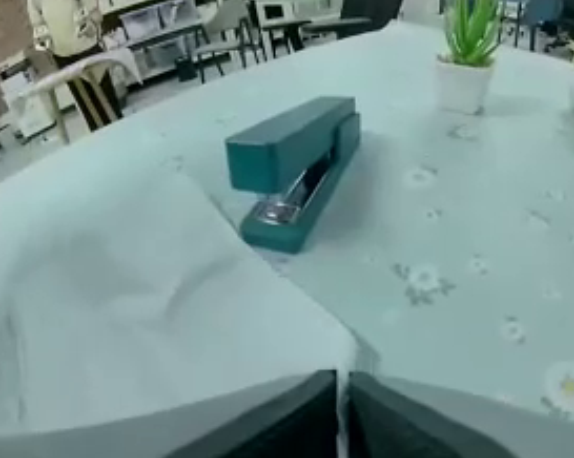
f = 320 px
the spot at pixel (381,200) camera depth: 191 millimeters
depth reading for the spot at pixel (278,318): 148 millimeters
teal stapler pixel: (291,171)
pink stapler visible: no
